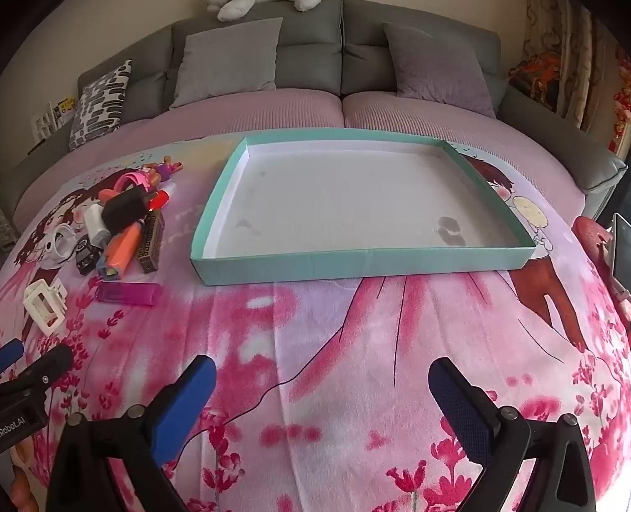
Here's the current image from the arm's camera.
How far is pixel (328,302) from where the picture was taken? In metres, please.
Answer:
Approximately 0.175 m
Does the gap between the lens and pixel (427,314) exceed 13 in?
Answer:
No
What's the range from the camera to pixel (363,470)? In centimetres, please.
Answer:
Approximately 9.4 cm
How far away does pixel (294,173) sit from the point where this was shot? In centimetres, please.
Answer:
Approximately 29.3 cm
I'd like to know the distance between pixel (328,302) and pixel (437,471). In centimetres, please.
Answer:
Approximately 13.2 cm
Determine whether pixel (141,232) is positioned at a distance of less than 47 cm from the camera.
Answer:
Yes
